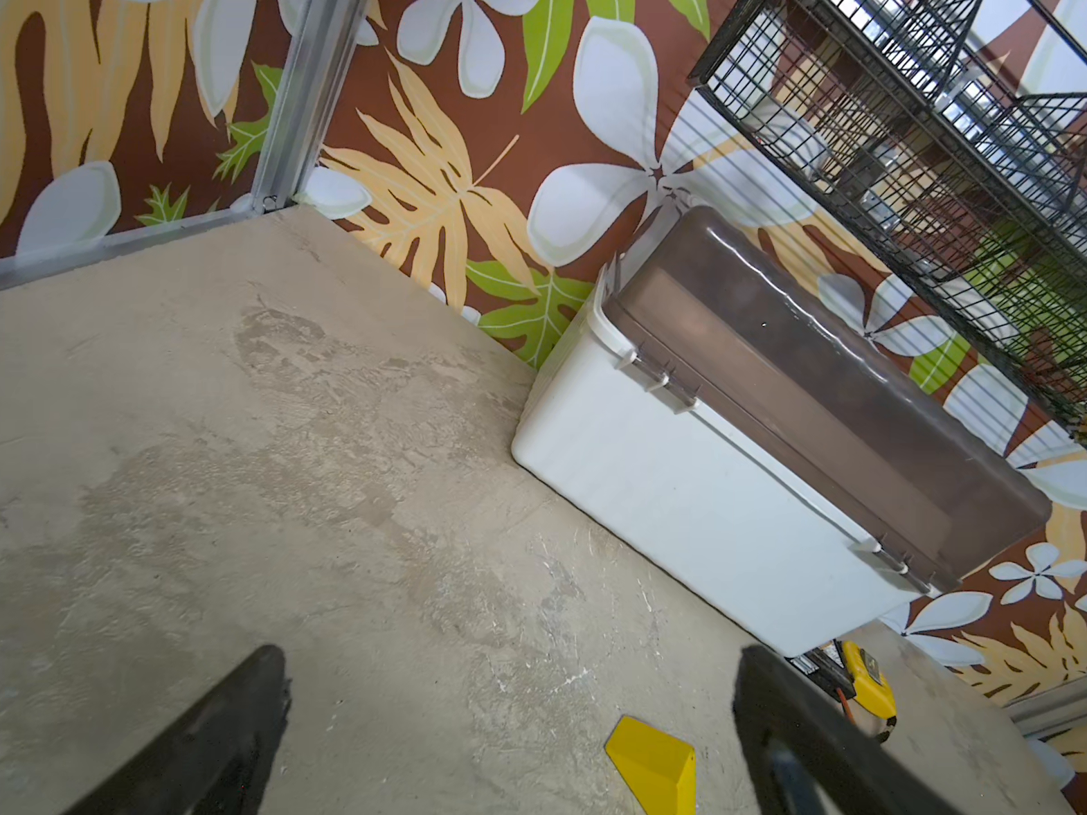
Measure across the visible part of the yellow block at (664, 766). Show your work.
Real span ≈ 3.9 cm
Endpoints: (630, 790), (693, 748)
Apparent span = √((693 - 630)² + (790 - 748)²) = 76 px
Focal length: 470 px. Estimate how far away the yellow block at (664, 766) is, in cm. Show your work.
Distance from the camera = focal length · real span / apparent span = 470 · 3.9 / 76 = 24.1 cm
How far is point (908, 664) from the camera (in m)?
0.571
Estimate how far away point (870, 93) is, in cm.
39.5
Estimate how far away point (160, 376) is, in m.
0.255
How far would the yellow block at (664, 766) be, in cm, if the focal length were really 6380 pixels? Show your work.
Distance from the camera = focal length · real span / apparent span = 6380 · 3.9 / 76 = 327.4 cm
